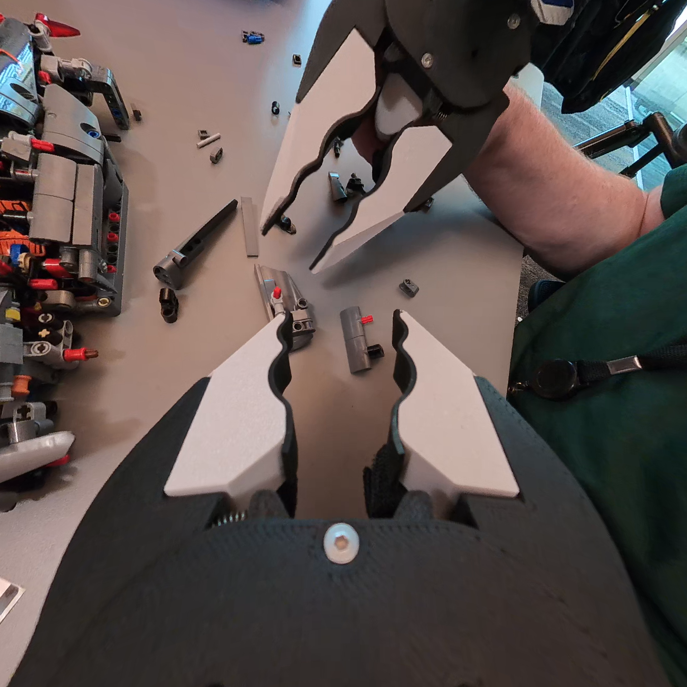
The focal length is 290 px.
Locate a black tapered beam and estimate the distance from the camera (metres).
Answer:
(197, 241), 0.202 metres

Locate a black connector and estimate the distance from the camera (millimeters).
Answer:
[376,351], 200 millimeters

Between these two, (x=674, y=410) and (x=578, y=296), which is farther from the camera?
(x=578, y=296)

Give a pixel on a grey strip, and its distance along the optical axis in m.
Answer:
(249, 230), 0.216 m

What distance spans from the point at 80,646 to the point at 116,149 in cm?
29.0

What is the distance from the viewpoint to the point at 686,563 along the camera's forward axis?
140 mm

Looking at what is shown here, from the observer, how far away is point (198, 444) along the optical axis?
70 millimetres

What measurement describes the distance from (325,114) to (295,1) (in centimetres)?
38.4

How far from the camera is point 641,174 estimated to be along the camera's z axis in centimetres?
205.4

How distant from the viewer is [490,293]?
0.886ft

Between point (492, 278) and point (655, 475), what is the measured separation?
0.183m

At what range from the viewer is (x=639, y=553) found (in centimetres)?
15.2

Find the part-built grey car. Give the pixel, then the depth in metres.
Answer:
(70, 208), 0.147 metres

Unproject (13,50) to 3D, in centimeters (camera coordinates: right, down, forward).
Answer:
(-18.2, -16.1, 15.9)

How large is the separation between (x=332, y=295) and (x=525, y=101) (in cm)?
20.2

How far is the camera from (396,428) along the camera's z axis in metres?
0.075

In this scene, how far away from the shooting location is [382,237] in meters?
0.259

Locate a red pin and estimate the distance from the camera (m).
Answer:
[277,293], 0.186 m

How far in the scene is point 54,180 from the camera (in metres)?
0.145

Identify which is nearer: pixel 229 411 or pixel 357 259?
pixel 229 411

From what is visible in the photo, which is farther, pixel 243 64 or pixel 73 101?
pixel 243 64

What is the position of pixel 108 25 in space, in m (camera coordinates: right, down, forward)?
(-0.211, -0.286, 0.259)
